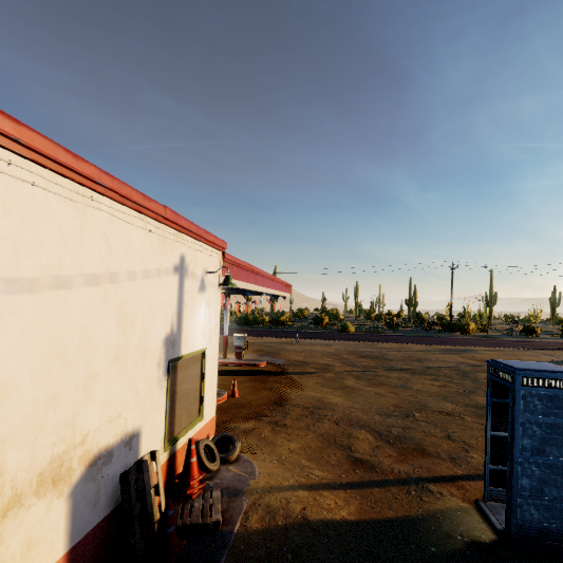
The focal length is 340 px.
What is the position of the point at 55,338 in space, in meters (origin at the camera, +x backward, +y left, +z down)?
(-3.37, 2.31, 0.59)

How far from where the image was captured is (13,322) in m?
2.92

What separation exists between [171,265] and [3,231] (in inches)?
118

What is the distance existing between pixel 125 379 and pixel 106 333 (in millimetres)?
806

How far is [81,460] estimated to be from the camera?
3.73m

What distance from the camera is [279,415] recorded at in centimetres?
1063

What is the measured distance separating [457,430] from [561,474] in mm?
5148

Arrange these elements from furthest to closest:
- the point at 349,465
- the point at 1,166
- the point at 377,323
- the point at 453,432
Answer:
the point at 377,323 > the point at 453,432 > the point at 349,465 > the point at 1,166

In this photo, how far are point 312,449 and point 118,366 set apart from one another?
5.72 metres

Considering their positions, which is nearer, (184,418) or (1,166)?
(1,166)

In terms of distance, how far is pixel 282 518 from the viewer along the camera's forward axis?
5.46 m

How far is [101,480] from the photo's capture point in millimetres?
4071

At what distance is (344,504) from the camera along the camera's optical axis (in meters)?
5.97

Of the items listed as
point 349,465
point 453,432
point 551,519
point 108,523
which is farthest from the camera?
point 453,432

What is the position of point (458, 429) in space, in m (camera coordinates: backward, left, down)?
(-9.94, -5.25, 4.41)

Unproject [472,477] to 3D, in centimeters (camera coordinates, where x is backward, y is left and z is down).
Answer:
(-716, -410, 424)

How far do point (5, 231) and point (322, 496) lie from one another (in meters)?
6.35

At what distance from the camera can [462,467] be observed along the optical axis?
7.64 metres

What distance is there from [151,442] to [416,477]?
18.1 ft

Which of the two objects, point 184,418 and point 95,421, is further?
point 184,418

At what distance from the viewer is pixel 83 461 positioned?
3.77m

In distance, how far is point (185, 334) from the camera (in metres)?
6.39

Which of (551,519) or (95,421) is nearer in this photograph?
(95,421)
